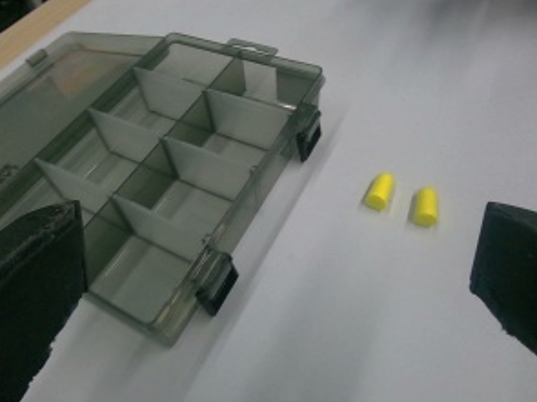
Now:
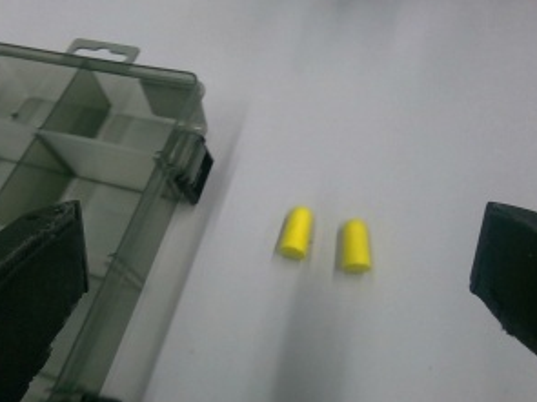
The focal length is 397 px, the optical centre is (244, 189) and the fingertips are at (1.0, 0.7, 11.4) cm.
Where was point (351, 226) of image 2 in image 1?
[424, 191]
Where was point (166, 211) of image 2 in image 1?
[280, 166]
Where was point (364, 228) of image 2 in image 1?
[434, 193]
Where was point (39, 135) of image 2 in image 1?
[205, 92]
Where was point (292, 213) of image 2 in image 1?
[378, 177]
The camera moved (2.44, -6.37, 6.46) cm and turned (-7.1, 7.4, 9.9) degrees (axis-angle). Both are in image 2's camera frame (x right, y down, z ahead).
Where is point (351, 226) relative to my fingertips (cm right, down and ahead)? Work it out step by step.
In image 1: (424, 191)
Lens distortion: small
Without the rotation = (424, 191) rotated by (7.1, -7.4, -9.9) degrees = (361, 117)
Shift in y = 117 - 226 = -109 px
Pixels from centre = 117 - 189 = -72 px
Depth = (focal length * move down - pixels from centre * move ahead) / shift = (397 * (-6.37) - (-72) * 6.46) / (-109) = (-2528.89 - (-465.12)) / (-109) = -2063.77 / (-109) = 18.9 cm
Right of the camera = (x - centre x) * depth / focal length = (351 - 244) * 18.9 / 397 = 5.1 cm
Down from the camera = (y - centre y) * depth / focal length = (226 - 189) * 18.9 / 397 = 1.8 cm
Offset = (right, down, depth) - fingertips = (5.1, 1.8, 18.9) - (1.0, 0.7, 11.4) = (4.1, 1.1, 7.5) cm
Between the fingers? no
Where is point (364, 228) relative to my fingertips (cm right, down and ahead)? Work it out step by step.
In image 1: (434, 193)
Lens distortion: small
Without the rotation = (434, 193) rotated by (7.1, -7.4, -9.9) degrees = (370, 118)
Shift in y = 118 - 228 = -110 px
Pixels from centre = 118 - 189 = -71 px
Depth = (focal length * move down - pixels from centre * move ahead) / shift = (397 * (-6.37) - (-71) * 6.46) / (-110) = (-2528.89 - (-458.66)) / (-110) = -2070.23 / (-110) = 18.8 cm
Right of the camera = (x - centre x) * depth / focal length = (364 - 244) * 18.8 / 397 = 5.7 cm
Down from the camera = (y - centre y) * depth / focal length = (228 - 189) * 18.8 / 397 = 1.8 cm
Offset = (right, down, depth) - fingertips = (5.7, 1.8, 18.8) - (1.0, 0.7, 11.4) = (4.7, 1.1, 7.4) cm
Between the fingers? no
